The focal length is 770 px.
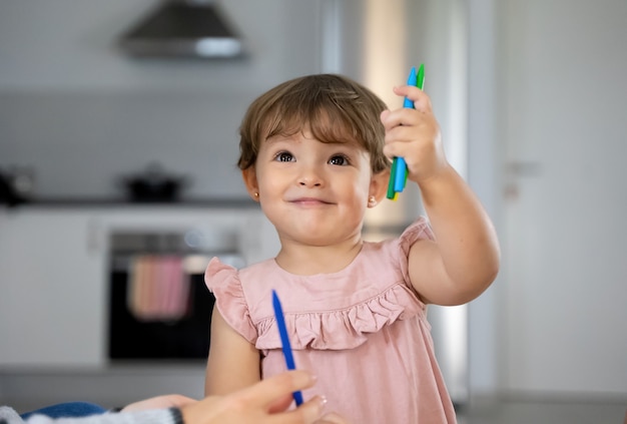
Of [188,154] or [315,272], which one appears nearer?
[315,272]

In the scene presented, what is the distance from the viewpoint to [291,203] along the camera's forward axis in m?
1.03

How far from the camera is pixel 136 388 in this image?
3.64 meters

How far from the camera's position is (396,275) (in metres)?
1.03

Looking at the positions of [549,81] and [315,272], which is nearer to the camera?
[315,272]

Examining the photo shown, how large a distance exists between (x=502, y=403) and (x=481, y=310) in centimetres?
45

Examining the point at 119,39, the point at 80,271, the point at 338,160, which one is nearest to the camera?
the point at 338,160

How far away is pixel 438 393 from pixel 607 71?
3.21 metres

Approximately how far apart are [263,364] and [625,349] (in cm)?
319

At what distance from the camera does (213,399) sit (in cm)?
57

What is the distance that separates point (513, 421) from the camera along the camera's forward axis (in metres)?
3.21

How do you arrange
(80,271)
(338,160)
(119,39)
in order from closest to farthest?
(338,160), (80,271), (119,39)

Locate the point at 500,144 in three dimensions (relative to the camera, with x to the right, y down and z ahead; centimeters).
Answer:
(92, -33, 379)

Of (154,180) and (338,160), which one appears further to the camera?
(154,180)

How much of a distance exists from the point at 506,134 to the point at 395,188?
3.17 meters

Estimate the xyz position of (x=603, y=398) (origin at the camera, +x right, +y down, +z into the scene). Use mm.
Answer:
(1399, 899, 3732)

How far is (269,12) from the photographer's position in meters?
4.45

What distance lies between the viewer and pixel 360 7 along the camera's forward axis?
354 centimetres

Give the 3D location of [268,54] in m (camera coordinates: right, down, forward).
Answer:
(-0.25, -0.90, 4.42)

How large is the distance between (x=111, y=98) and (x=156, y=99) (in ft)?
0.84

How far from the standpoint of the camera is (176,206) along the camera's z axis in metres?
3.58

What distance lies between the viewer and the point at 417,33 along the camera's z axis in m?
3.50

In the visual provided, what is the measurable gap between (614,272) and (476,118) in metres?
1.00
